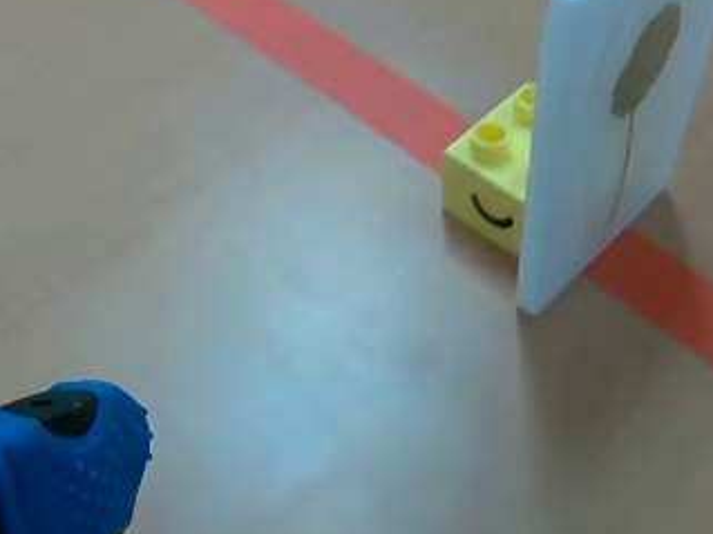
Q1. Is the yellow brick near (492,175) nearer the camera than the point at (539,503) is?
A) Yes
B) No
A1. B

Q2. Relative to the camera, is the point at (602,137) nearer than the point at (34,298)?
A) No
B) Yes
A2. B

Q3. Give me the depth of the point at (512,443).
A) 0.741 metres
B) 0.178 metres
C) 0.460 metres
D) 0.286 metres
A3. B

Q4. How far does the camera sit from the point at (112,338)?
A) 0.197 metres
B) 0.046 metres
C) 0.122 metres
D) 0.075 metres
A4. A

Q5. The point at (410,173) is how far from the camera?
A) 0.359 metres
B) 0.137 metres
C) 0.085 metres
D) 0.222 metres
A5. D

